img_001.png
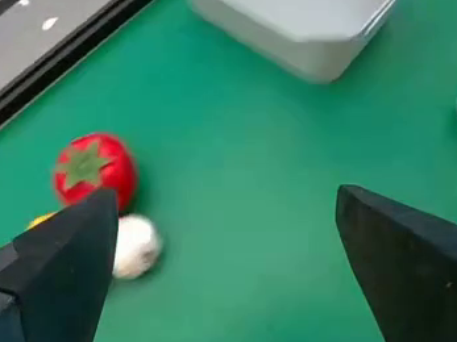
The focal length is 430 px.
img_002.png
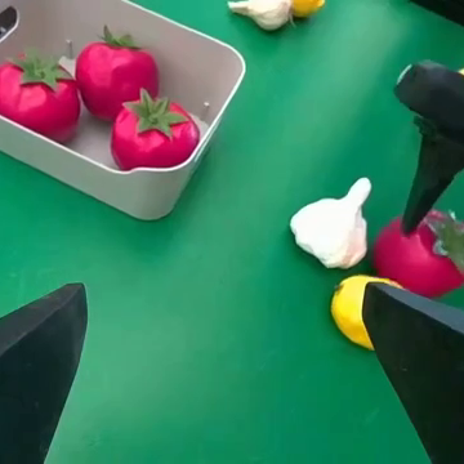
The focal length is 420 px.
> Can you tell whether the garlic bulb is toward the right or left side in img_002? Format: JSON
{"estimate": "right"}
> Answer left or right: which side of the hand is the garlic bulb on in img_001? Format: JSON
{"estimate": "left"}
